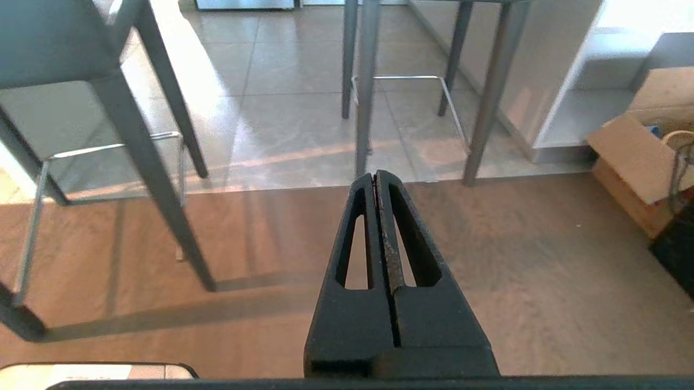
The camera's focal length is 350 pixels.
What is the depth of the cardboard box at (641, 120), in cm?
95.3
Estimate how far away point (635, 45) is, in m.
1.207
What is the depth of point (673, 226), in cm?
85.6
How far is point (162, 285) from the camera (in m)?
0.808
